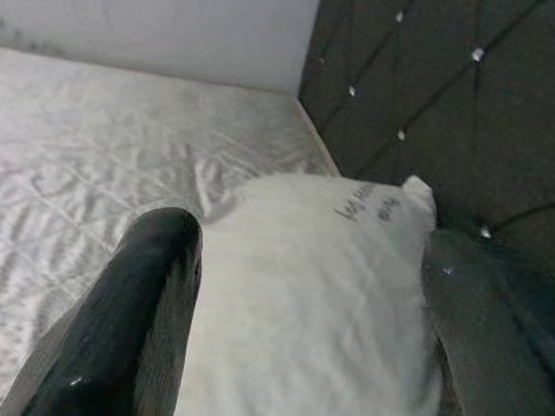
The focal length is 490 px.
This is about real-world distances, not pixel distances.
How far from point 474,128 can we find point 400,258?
22.6cm

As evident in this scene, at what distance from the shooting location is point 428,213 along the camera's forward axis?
2.102 ft

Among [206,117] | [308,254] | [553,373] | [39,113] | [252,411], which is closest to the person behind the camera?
[553,373]

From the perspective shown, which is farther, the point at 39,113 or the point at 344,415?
the point at 39,113

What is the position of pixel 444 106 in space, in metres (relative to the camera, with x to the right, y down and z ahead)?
(0.240, -0.146, 0.694)

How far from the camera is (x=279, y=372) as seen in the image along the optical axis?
36.2cm

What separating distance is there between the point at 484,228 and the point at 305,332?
0.310 metres

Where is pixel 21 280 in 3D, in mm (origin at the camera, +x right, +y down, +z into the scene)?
(-307, 87, 585)

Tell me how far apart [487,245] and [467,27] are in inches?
26.28

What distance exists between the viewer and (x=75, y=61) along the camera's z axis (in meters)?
1.292

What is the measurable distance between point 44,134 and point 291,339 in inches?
28.31

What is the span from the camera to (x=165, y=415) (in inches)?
3.13

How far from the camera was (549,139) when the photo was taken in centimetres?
50.6

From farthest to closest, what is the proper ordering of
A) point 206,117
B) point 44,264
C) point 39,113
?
1. point 206,117
2. point 39,113
3. point 44,264

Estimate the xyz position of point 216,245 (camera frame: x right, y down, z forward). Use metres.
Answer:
(-0.062, 0.039, 0.498)

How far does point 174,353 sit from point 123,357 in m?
0.024

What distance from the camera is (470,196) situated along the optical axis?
2.033 ft

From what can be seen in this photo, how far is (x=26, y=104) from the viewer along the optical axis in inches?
38.99

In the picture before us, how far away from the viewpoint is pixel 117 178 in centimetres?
82.7

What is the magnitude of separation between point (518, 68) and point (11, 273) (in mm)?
653

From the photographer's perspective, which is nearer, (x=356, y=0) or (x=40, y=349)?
(x=40, y=349)

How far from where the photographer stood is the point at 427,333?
0.452 m

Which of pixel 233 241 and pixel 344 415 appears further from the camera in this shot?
pixel 233 241
